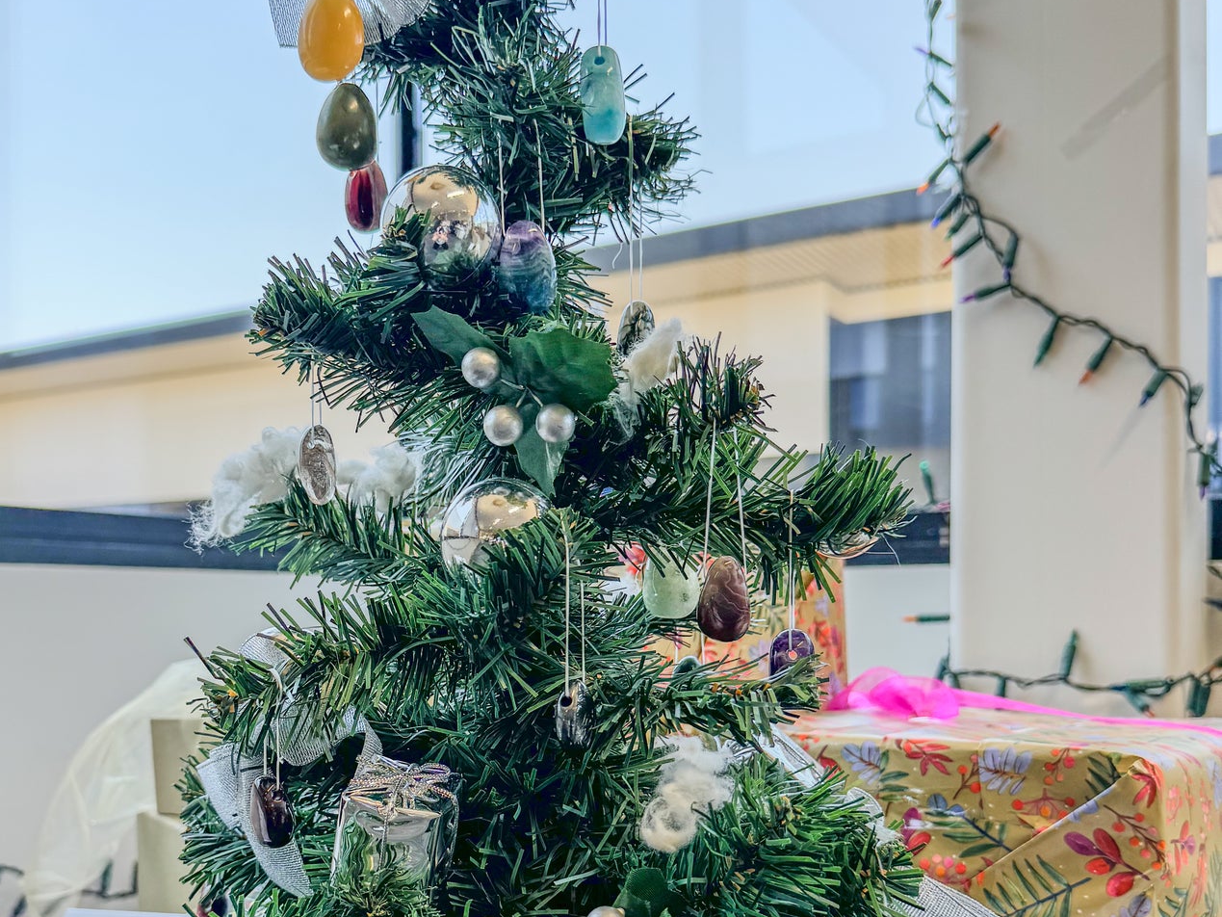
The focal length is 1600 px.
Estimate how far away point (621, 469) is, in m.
0.70
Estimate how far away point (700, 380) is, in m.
0.69
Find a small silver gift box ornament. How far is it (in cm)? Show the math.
Location: (397, 820)
Edges: (334, 850), (458, 790)
Size in pixels = sqrt((458 - 334)^2 + (850 - 790)^2) = 138 px
Real size: about 5.3 cm
Distance = focal length * real size / size in pixels = 1600 * 5.3 / 138 = 61.4 cm
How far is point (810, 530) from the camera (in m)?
0.70
